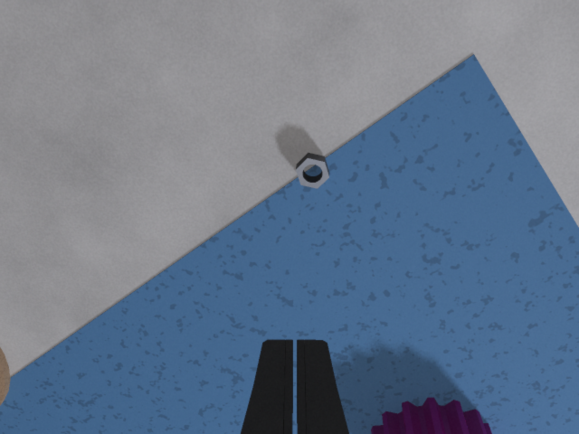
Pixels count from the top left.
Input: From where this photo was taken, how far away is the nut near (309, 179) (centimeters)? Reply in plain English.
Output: In camera coordinates, the nut near (309, 179) has a depth of 16 centimeters.
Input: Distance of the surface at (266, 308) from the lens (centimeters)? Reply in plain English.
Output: The estimated depth of the surface at (266, 308) from the camera is 19 centimeters.
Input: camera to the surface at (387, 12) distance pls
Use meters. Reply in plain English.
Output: The range from the camera to the surface at (387, 12) is 0.14 meters.
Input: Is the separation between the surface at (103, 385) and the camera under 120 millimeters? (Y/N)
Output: N
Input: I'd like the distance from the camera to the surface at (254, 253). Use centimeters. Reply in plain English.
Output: The surface at (254, 253) appears at a camera distance of 18 centimeters.
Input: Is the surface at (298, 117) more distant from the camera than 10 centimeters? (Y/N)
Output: Y
